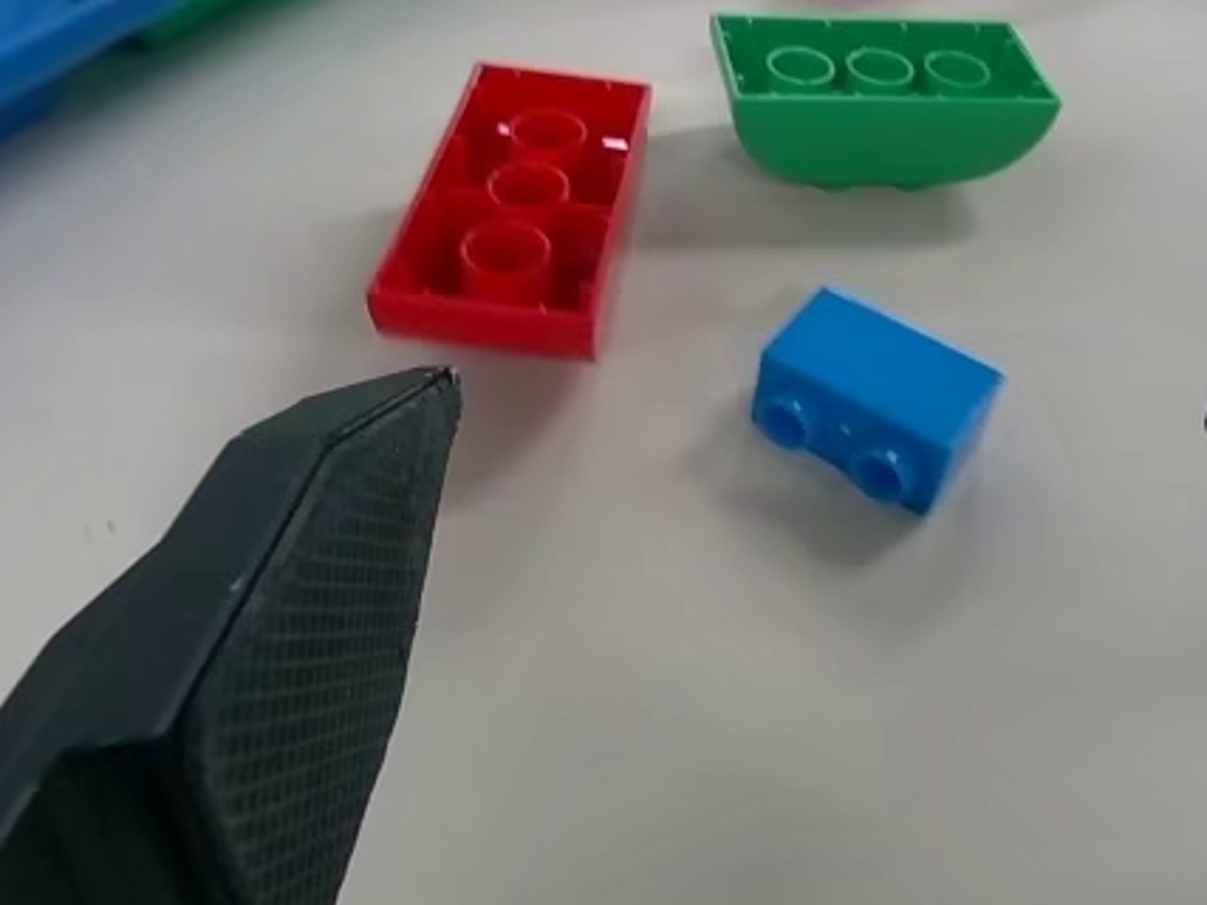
Q: how wide would u say the blue block near (x=857, y=388) is
Give it in inches. Tell me briefly.
A: The blue block near (x=857, y=388): about 1.3 inches.
